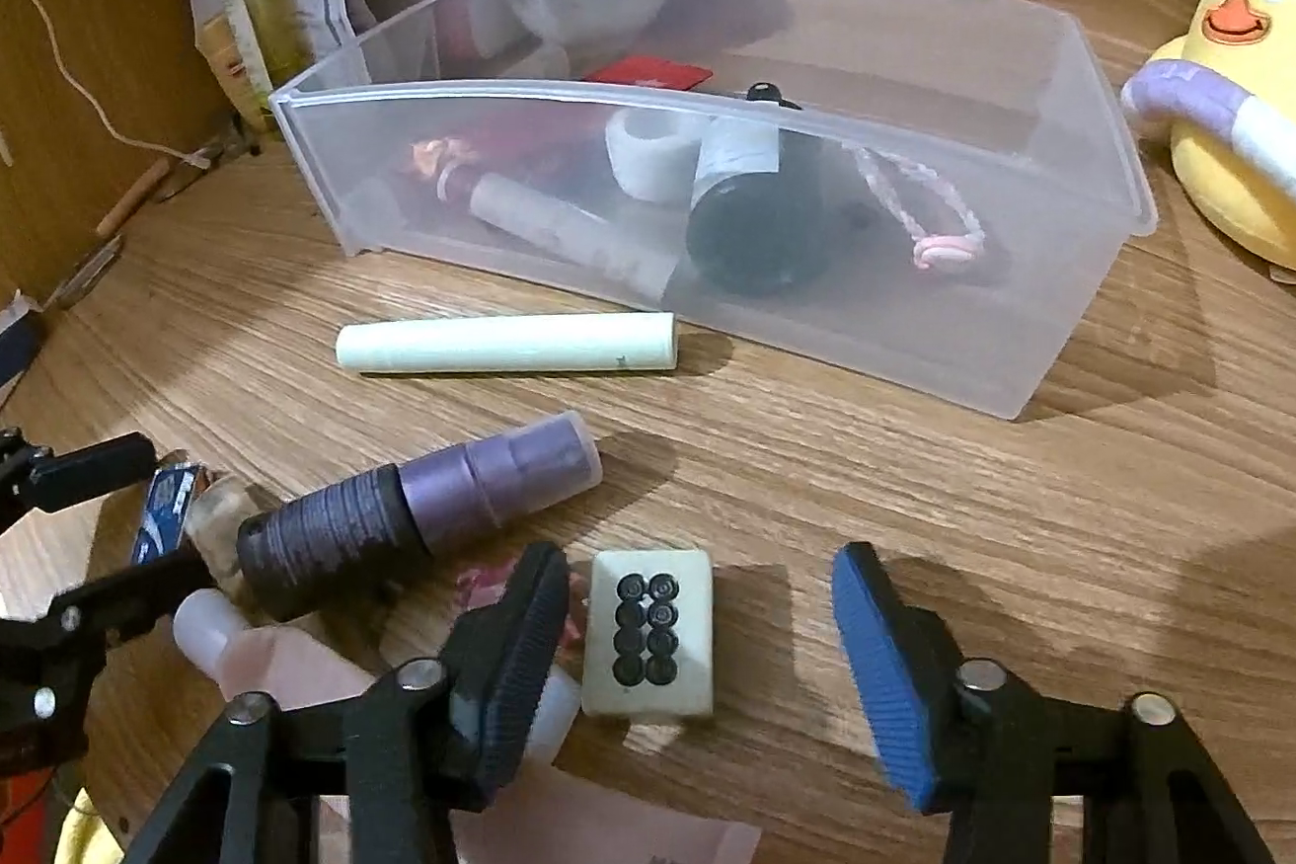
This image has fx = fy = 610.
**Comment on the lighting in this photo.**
The scene is fairly well lit, with visible shadows falling on the wooden surface.

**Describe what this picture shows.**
A black gripper with blue-padded fingers is open around a cream tile with black circles on a wooden surface, with a pale stick, a purple and black tube and a translucent bin of small items nearby.

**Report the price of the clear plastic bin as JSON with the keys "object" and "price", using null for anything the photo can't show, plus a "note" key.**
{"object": "clear plastic bin", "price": null, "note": "The price can't be told from the photo."}

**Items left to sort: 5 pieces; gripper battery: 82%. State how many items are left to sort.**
There are 5 pieces left to sort.

